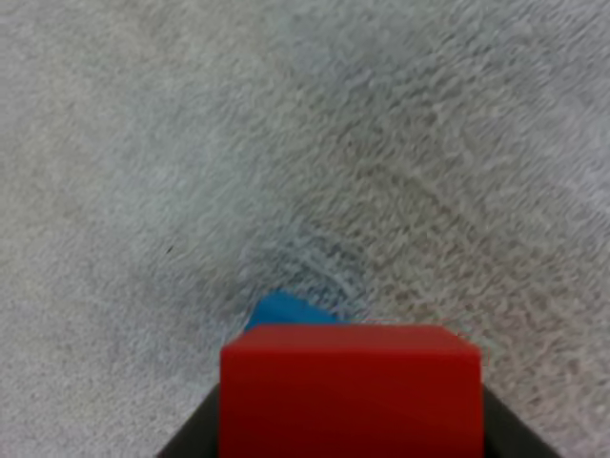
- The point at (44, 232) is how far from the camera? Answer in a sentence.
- From where the picture was taken, the point at (44, 232) is about 24.9 cm away.
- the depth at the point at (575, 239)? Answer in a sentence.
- The point at (575, 239) is at a depth of 23.0 cm.
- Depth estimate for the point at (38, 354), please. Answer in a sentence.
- The point at (38, 354) appears at a camera distance of 24.9 cm.
